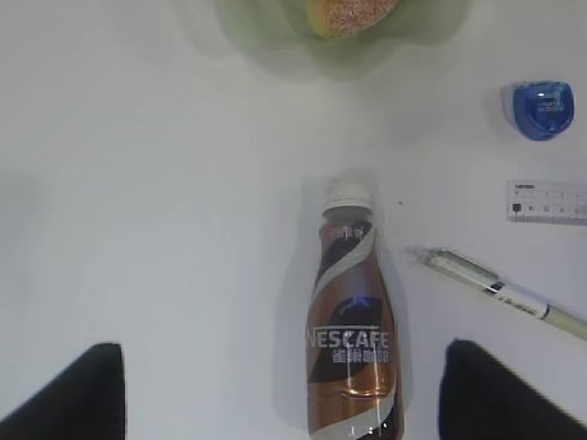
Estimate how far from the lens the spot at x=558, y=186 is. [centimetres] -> 45.0 centimeters
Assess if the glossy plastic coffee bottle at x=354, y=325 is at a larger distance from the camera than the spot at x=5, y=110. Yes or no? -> No
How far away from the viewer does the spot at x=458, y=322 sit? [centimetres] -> 43.2 centimeters
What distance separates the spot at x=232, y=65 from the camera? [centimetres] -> 46.1 centimeters
